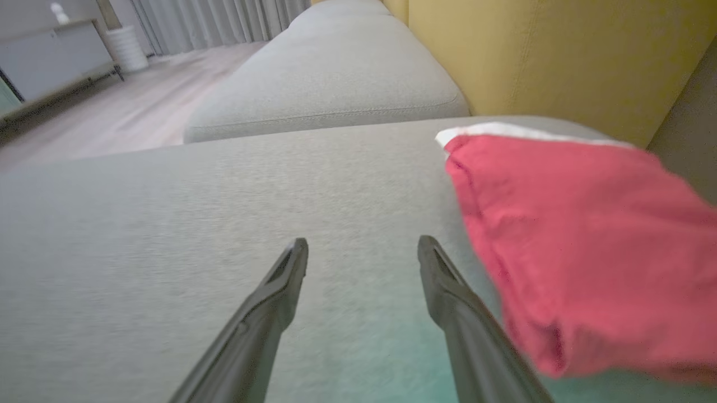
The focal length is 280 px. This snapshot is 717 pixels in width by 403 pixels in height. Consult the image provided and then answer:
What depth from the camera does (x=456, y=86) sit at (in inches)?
20.92

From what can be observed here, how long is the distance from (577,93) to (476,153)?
1.313 ft

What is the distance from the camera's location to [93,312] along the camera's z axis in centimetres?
15.8

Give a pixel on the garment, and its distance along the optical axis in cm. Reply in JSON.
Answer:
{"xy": [577, 240], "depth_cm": 12.4}

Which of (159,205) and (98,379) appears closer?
(98,379)

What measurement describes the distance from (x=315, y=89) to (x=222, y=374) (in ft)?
1.738

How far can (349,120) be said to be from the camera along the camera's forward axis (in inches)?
18.98

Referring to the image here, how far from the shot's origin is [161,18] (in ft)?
9.398

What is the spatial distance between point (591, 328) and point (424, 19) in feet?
3.504

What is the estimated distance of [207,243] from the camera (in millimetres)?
190

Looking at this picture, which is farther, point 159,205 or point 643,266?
point 159,205

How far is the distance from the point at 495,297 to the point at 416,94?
1.412 feet

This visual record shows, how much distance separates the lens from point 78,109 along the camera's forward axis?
185.5 centimetres

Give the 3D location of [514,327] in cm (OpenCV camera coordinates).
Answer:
(7.3, 4.8, 12.7)

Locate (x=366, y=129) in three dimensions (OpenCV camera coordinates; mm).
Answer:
(9, -117, 341)

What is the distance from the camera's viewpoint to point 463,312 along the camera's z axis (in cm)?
7.3

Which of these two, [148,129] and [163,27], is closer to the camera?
[148,129]

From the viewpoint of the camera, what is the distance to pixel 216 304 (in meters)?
0.156
